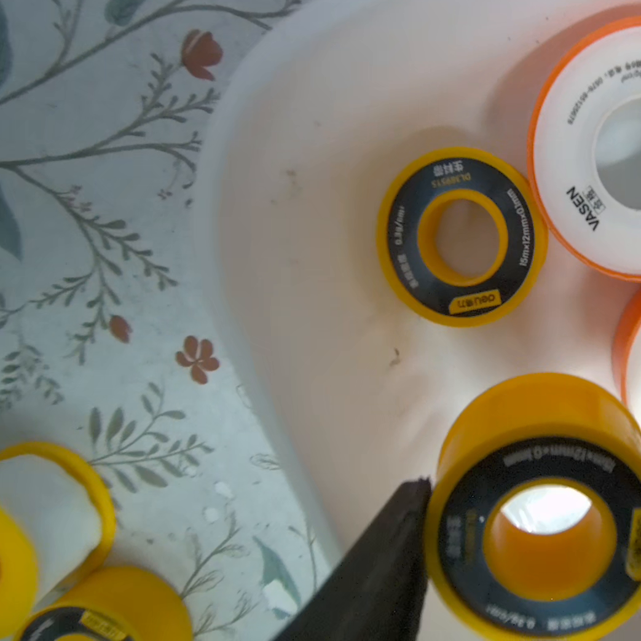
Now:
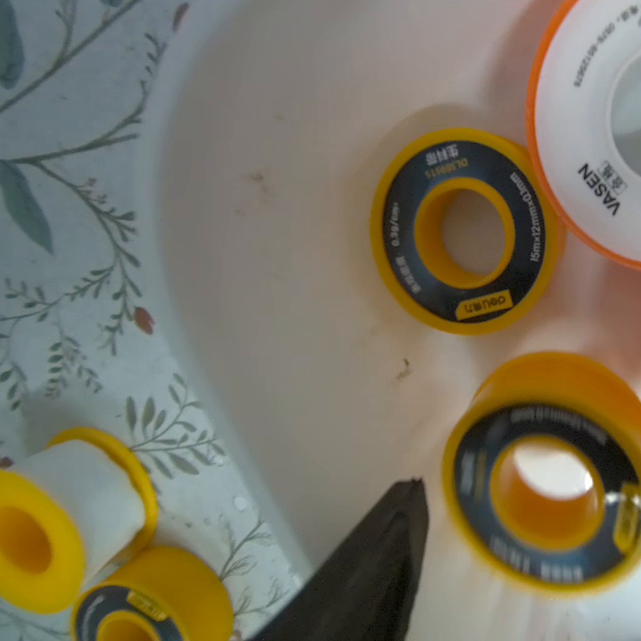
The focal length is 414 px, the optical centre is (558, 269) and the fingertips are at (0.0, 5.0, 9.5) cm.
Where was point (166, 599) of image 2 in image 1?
[126, 617]
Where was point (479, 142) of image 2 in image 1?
[482, 160]
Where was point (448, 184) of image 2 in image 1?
[451, 193]
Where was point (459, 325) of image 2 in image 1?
[451, 318]
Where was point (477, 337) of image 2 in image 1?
[468, 329]
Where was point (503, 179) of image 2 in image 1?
[501, 194]
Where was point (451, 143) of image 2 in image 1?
[457, 159]
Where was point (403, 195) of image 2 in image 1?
[409, 200]
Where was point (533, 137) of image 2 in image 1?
[531, 161]
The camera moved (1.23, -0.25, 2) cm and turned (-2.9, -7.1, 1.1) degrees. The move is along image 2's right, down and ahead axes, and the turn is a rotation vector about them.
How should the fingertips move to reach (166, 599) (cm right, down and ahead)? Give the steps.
Same point in image 1: (126, 617)
Lens distortion: small
With the camera's turn undone = (126, 617) rotated by (2.9, 7.1, -1.1) degrees = (240, 556)
Parallax in x = 240 - 166 = 74 px
Pixels from centre = 240 - 558 = -318 px
Depth = (focal length * move right - pixels from centre * move ahead) / parallax = (414 * 1.23 - (-318) * 2) / 74 = (509.22 - (-636)) / 74 = 1145.22 / 74 = 15.5 cm
Right of the camera ~ -14.7 cm
Down from the camera ~ 11.7 cm
From the fingertips = (right, down, depth) - fingertips = (-14.7, 11.7, 15.5) - (0.0, 5.0, 9.5) = (-14.7, 6.7, 6.0) cm
Between the fingers? no
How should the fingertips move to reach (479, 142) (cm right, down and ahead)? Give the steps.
Same point in image 1: (482, 160)
Lens distortion: small
With the camera's turn undone = (482, 160) rotated by (2.9, 7.1, -1.1) degrees = (531, 140)
Parallax in x = 531 - 479 = 52 px
Pixels from centre = 531 - 558 = -27 px
Depth = (focal length * move right - pixels from centre * move ahead) / parallax = (414 * 1.23 - (-27) * 2) / 52 = (509.22 - (-54)) / 52 = 563.22 / 52 = 10.8 cm
Right of the camera ~ -2.1 cm
Down from the camera ~ -3.1 cm
From the fingertips = (right, down, depth) - fingertips = (-2.1, -3.1, 10.8) - (0.0, 5.0, 9.5) = (-2.1, -8.1, 1.3) cm
Between the fingers? no
